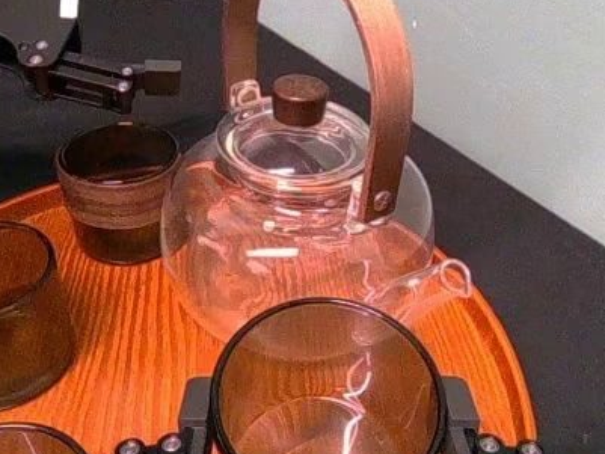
Input: Of the spot at <442, 128> and the spot at <586, 42>, which has the smaller depth?
Output: The spot at <586, 42>
Input: what depth is the spot at <9, 401> at
Measure in cm.
Output: Approximately 26.7 cm
Input: What distance is there between the spot at <371, 334> and the spot at <442, 128> in cm?
Output: Approximately 34.1 cm
Input: Which is nearest the camera out of the spot at <516, 343> and the spot at <317, 284>?
Output: The spot at <317, 284>
